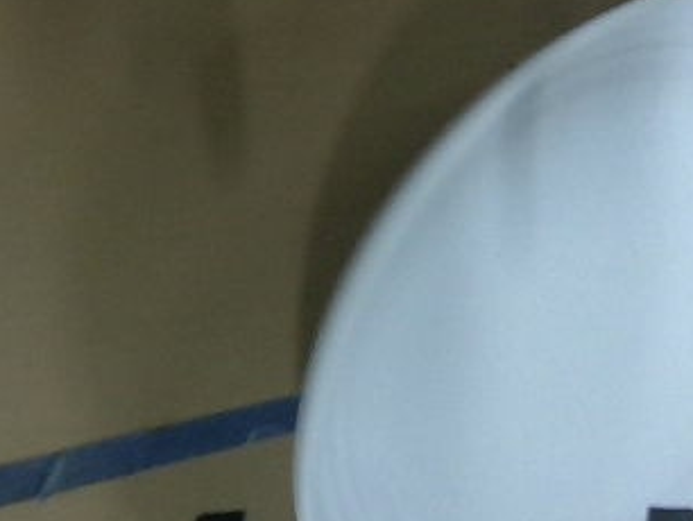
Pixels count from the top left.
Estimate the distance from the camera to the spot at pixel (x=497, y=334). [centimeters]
26.0 cm.
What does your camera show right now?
It shows a slightly blurry close-up of part of a round white object, probably a plate, on a brown surface marked with blue tape.
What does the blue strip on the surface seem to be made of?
Adhesive tape
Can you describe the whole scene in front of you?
A large, smooth white round object, which looks like a plate, fills the right side of the view and runs out of frame. It rests on a brownish surface with a strip of blue tape across the lower left. Small dark shapes, probably the tips of my gripper, show at the bottom edge.
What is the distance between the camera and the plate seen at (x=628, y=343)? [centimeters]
28.2 cm.
